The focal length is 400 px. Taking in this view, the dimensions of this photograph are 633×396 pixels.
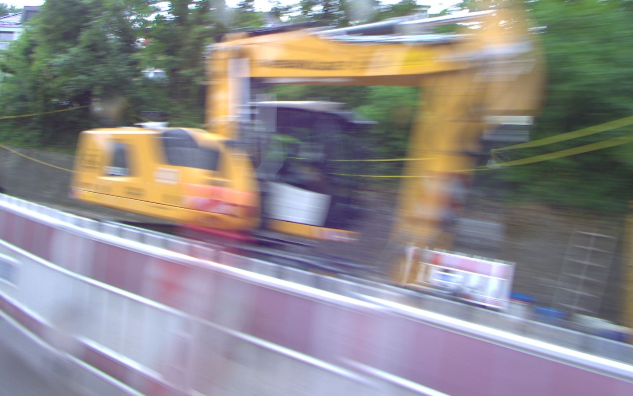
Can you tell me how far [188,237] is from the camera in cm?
534

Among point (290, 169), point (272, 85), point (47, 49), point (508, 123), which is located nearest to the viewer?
point (508, 123)

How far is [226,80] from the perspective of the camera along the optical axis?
19.1ft

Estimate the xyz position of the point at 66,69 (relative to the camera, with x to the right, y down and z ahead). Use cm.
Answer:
(-838, -414, 1329)

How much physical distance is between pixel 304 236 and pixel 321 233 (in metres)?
0.25

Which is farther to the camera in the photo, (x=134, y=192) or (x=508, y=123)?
(x=134, y=192)

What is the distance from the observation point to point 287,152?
6564 millimetres

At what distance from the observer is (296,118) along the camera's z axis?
5.77m

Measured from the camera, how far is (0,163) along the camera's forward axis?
16.5 metres

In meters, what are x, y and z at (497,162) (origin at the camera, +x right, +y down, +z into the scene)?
(1.73, -0.33, 3.89)

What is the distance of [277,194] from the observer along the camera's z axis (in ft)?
19.1

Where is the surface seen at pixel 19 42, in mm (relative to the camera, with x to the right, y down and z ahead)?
(-12405, -6245, 16445)

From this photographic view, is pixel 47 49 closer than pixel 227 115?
No

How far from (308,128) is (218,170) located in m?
2.82

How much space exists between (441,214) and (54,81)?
15181 millimetres

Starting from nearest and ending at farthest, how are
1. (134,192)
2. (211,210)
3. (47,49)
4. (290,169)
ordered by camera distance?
1. (211,210)
2. (134,192)
3. (290,169)
4. (47,49)

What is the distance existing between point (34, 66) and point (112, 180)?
12444 millimetres

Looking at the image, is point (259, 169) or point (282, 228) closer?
point (259, 169)

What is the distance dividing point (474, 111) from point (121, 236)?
14.6ft

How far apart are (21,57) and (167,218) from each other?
16.1 meters

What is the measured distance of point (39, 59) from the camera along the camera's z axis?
46.9 feet

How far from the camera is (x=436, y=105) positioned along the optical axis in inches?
162

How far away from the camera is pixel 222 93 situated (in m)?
5.83
